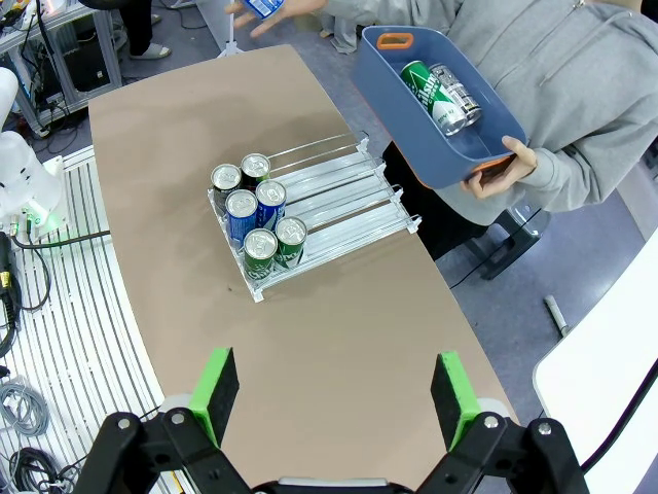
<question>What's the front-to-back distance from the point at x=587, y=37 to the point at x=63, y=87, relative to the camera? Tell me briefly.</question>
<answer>About 39.4 inches.</answer>
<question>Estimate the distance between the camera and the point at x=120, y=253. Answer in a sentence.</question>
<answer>The point at x=120, y=253 sits about 25.6 inches away.</answer>
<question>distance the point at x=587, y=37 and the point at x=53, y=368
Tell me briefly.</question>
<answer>Straight line: 47.9 inches.</answer>
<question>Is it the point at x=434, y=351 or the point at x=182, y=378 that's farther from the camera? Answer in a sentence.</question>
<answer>The farther one is the point at x=434, y=351.</answer>
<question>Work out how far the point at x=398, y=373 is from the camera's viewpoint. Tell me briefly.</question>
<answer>26.2 inches.</answer>
